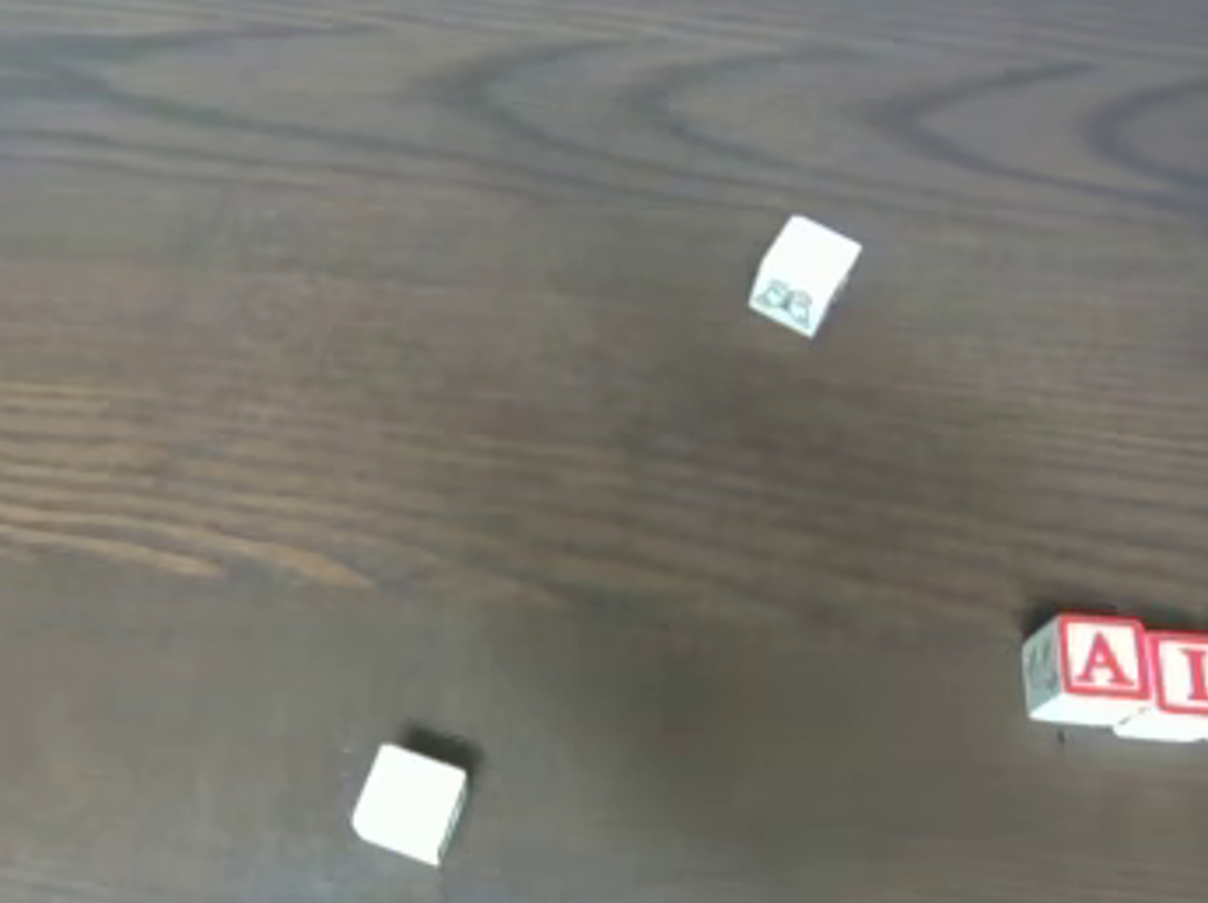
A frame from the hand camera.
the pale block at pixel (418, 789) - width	3 centimeters.
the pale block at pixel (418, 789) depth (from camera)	38 centimeters.
